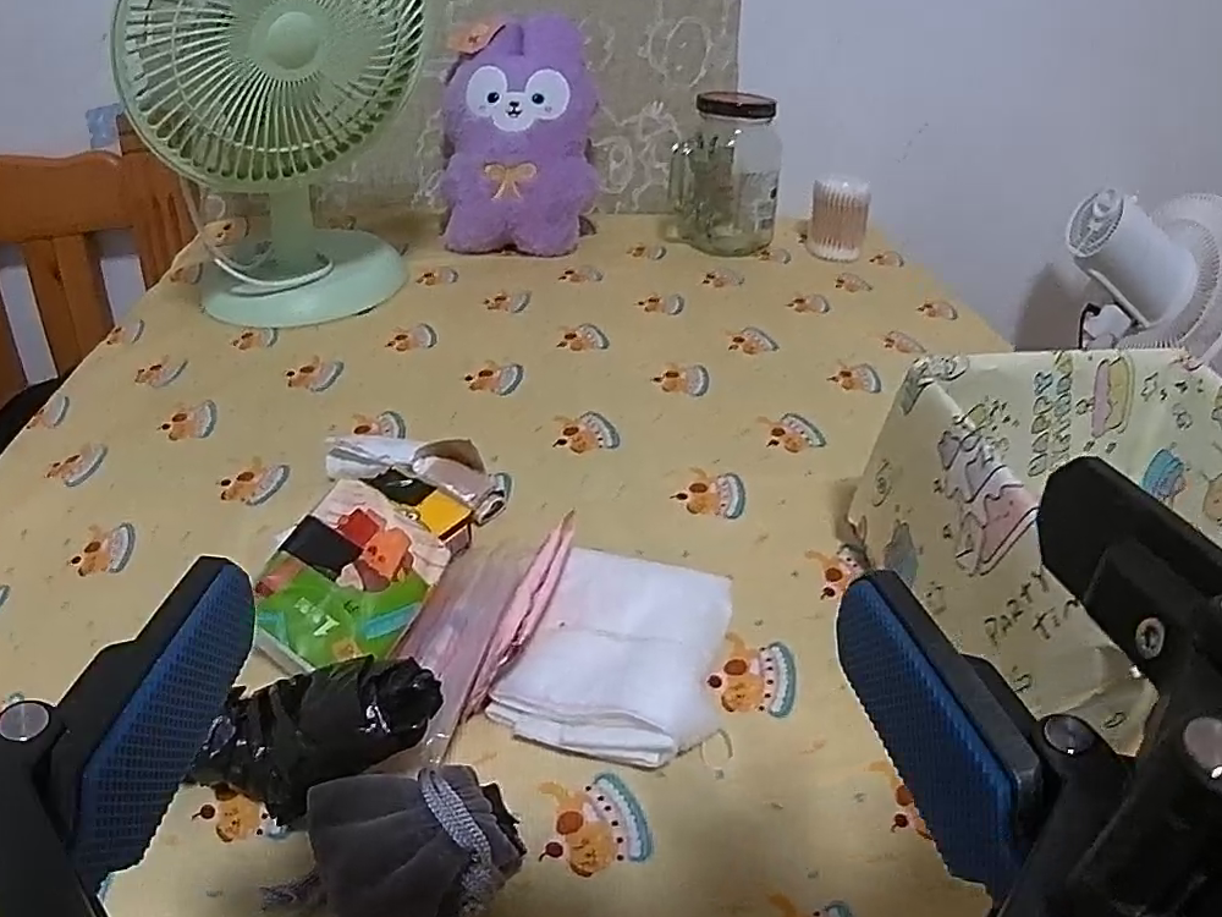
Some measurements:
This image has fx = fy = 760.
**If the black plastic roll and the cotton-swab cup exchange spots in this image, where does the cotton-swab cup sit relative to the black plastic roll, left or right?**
left

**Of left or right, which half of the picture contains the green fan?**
left

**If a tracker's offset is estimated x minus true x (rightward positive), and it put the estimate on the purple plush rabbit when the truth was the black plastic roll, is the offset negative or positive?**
positive

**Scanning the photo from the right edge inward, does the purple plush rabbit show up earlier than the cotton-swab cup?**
no

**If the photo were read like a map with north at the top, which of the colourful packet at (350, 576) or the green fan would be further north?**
the green fan

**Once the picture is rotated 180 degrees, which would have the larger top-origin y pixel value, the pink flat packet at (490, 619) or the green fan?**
the green fan

